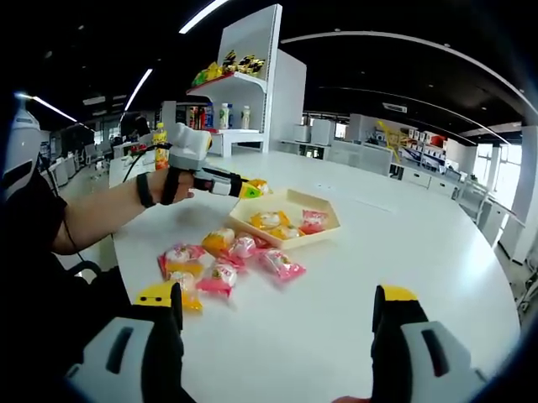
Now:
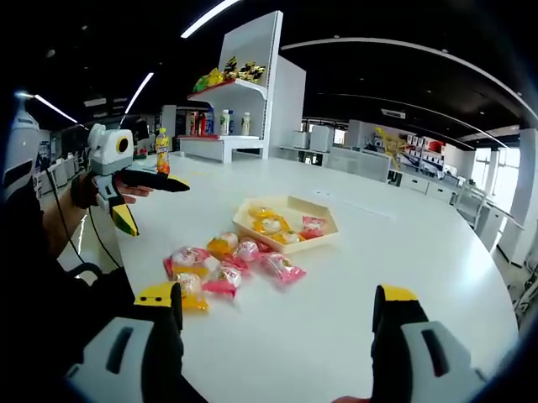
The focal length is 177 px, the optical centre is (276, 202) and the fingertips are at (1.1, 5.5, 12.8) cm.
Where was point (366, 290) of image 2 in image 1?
[366, 288]
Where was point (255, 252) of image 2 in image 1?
[253, 248]
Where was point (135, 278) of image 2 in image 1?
[130, 277]
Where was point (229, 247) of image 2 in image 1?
[224, 243]
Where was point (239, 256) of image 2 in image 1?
[236, 252]
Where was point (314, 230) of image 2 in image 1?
[315, 225]
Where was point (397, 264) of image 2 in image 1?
[398, 259]
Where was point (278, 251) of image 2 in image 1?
[276, 247]
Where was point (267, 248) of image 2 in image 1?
[265, 243]
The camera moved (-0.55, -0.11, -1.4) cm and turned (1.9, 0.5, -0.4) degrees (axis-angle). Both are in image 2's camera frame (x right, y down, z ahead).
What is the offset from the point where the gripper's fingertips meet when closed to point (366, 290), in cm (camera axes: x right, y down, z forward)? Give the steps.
In image 1: (366, 288)
Lens distortion: too large to triangulate
Estimated depth ≈ 21.2 cm
Right of the camera ≈ 13.1 cm
Down from the camera ≈ 13.0 cm
Offset = (right, down, depth) − fingertips = (13.1, 13.0, 21.2) − (1.1, 5.5, 12.8) = (12.0, 7.5, 8.4) cm
Between the fingers? no
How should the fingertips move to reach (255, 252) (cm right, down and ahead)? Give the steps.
In image 1: (253, 248)
Lens distortion: small
Corrected for the turn = (253, 248) rotated by (-1.9, -0.5, 0.4) degrees = (251, 254)
Shift in x = 251 − 255 = -4 px, too small to triangulate
Estimated depth ≈ 26.2 cm
Right of the camera ≈ -3.2 cm
Down from the camera ≈ 7.7 cm
Offset = (right, down, depth) − fingertips = (-3.2, 7.7, 26.2) − (1.1, 5.5, 12.8) = (-4.3, 2.2, 13.4) cm
Between the fingers? no
